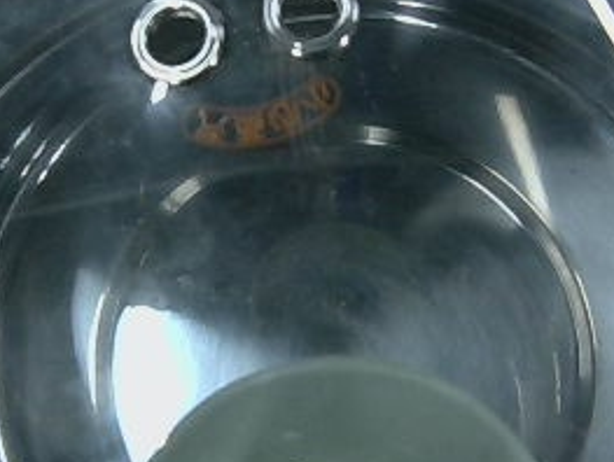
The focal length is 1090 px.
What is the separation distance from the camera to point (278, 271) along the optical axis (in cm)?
28.5

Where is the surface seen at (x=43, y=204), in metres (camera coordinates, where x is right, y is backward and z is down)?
(-0.062, -0.253, -0.006)

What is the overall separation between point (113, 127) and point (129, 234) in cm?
3.6

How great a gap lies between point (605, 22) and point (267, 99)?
0.277ft

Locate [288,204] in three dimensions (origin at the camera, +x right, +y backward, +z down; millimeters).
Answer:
(-5, -280, -7)

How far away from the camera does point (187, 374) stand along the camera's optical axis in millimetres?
288

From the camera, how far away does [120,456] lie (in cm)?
28.4

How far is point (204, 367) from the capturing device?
0.288 meters

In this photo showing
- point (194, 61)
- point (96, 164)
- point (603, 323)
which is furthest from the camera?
point (603, 323)

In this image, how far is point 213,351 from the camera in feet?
0.944

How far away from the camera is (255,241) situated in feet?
0.928

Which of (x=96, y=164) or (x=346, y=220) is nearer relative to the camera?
(x=96, y=164)

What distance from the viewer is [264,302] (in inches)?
11.27

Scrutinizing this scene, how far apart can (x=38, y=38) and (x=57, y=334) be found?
0.090 metres

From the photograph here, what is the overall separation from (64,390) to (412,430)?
5.44 inches

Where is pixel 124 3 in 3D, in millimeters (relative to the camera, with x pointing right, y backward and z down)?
(-35, -210, -44)

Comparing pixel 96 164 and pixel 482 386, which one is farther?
pixel 482 386

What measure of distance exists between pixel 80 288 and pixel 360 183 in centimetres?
7.6

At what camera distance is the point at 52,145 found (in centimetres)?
24.2

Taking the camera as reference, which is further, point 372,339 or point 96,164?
point 372,339

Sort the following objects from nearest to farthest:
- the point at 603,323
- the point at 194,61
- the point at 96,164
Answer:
the point at 194,61 < the point at 96,164 < the point at 603,323

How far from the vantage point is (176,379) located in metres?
0.288
